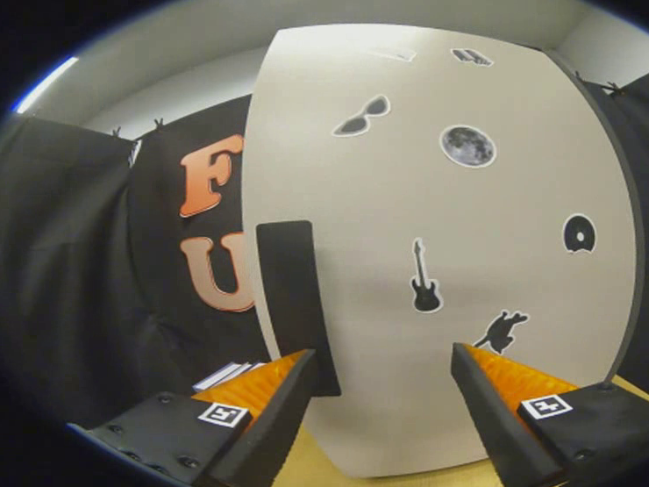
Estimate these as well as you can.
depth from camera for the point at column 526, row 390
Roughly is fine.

3 inches from the camera.

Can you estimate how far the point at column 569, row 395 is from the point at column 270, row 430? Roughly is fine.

Straight line: 4 inches.

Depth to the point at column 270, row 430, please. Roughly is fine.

About 3 inches from the camera.

